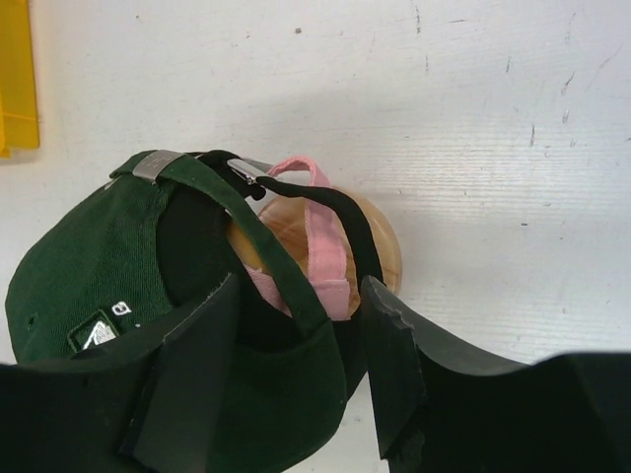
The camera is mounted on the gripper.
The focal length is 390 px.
1. Would you agree or disagree with calling it a mistake to say the green hat is right of the gripper from the camera's view?
agree
2. Suppose you trimmed away the left half of the picture. Would most of the green hat remain?
no
